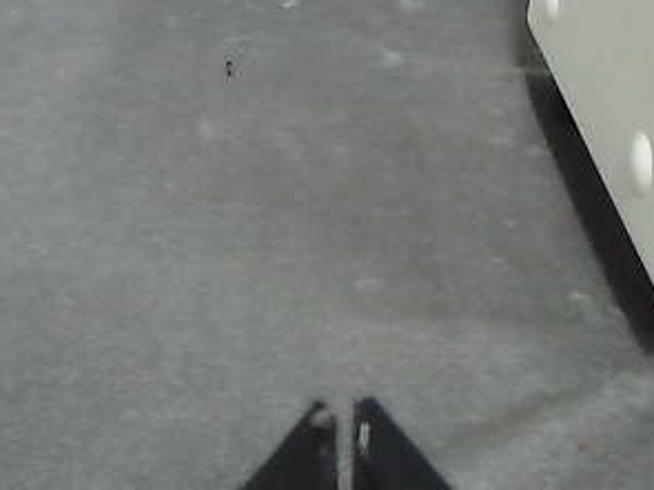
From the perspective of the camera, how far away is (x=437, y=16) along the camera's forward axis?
51.6cm

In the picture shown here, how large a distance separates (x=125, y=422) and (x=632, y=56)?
0.19 m

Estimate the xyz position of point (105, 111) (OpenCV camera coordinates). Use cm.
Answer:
(-9.3, -5.6, 42.3)

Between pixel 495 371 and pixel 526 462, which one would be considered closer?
pixel 526 462

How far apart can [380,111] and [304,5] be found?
0.12 meters

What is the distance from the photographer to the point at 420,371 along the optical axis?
0.991ft

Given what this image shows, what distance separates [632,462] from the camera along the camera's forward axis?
27.6cm

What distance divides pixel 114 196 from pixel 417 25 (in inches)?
8.05

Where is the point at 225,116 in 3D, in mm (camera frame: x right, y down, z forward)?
(-43, -54, 423)

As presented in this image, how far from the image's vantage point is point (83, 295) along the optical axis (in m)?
0.33

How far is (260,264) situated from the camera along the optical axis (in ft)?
1.12

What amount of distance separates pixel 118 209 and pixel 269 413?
115 millimetres

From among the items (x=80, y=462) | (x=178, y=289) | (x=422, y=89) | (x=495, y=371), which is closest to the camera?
(x=80, y=462)

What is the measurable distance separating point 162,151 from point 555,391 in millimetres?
184

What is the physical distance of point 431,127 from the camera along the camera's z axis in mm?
422

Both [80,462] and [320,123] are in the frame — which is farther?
[320,123]

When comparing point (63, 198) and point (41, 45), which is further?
point (41, 45)

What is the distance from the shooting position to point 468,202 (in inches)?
14.77

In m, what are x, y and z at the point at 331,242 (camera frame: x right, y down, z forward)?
(0.002, -0.001, 0.353)

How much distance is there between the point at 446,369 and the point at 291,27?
0.25m

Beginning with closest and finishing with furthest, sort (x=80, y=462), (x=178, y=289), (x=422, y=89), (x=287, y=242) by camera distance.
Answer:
1. (x=80, y=462)
2. (x=178, y=289)
3. (x=287, y=242)
4. (x=422, y=89)

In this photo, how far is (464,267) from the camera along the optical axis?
343mm

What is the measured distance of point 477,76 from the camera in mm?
460
